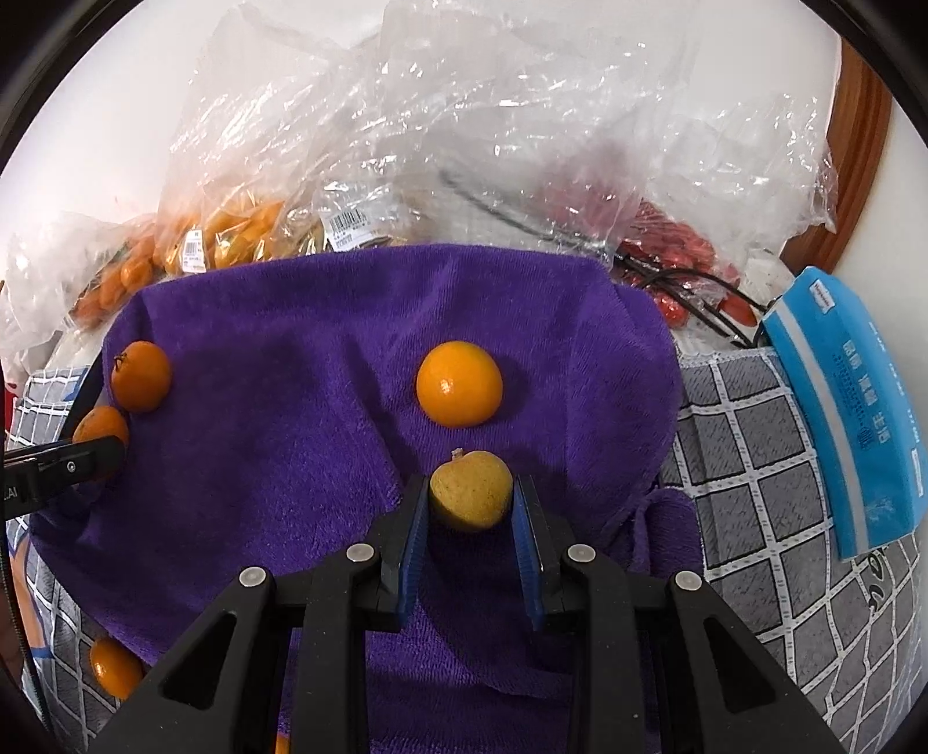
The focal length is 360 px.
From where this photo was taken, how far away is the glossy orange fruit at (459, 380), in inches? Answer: 5.2in from the camera.
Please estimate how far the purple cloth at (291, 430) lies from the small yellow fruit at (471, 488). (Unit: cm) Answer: approx 9.1cm
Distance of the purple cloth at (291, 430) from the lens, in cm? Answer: Its depth is about 14.7cm.
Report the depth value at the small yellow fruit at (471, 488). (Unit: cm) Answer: Roughly 10.8cm from the viewpoint.
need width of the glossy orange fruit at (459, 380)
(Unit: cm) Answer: Probably around 3.3cm.
